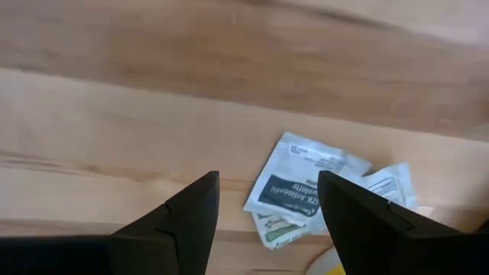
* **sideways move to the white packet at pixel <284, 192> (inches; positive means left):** -0.4
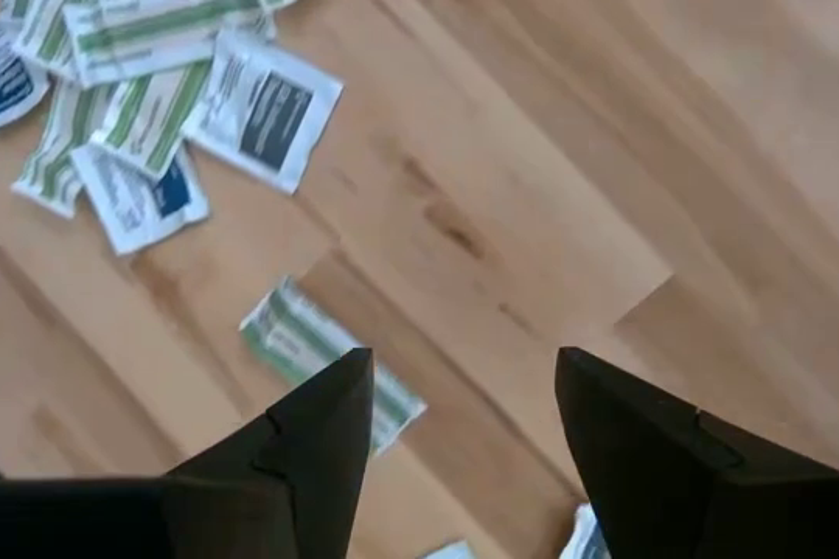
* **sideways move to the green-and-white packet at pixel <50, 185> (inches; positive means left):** 7.2
